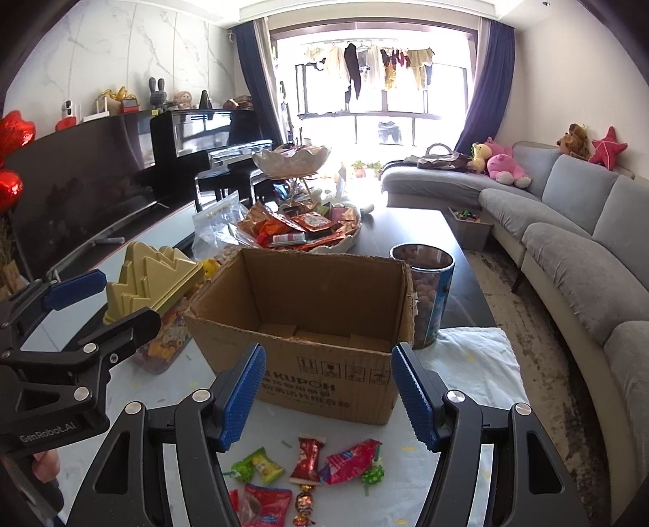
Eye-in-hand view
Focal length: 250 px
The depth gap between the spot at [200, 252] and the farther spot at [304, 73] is 8ft.
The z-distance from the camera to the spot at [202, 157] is 4ft.
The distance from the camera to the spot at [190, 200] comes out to 5ft.
